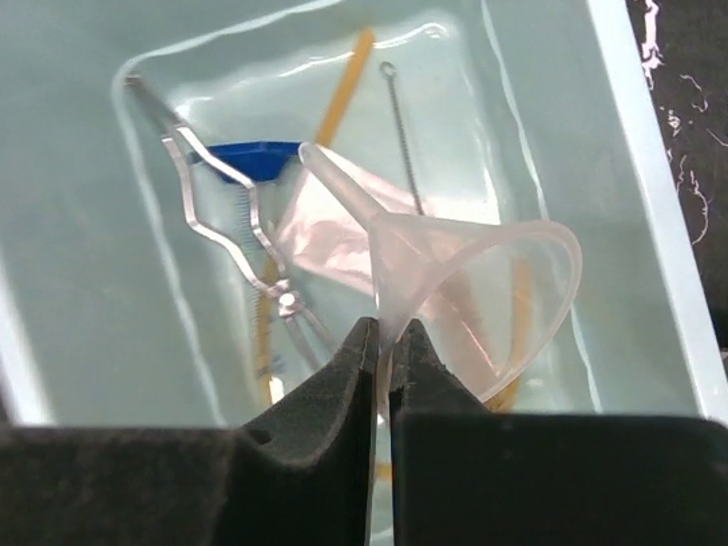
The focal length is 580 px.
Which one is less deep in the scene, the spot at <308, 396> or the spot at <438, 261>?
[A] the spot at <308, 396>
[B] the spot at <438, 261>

A

